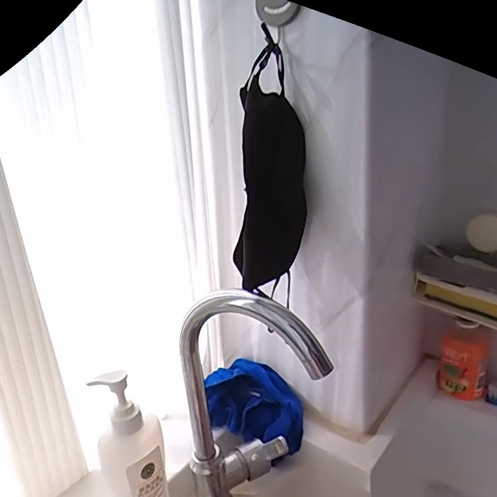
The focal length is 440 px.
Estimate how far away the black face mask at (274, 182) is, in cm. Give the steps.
Edge pixels: (267, 28), (256, 294)
Physical size ≈ 31.3 cm
Size in pixels = sqrt((267 - 256)^2 + (294 - 28)^2) = 266 px
Distance = focal length * physical size / size in pixels = 440 * 31.3 / 266 = 51.8 cm
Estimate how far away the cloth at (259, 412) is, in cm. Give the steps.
Edge pixels: (207, 406), (302, 406)
Physical size ≈ 13.9 cm
Size in pixels = 302 - 207 = 95 px
Distance = focal length * physical size / size in pixels = 440 * 13.9 / 95 = 64.4 cm
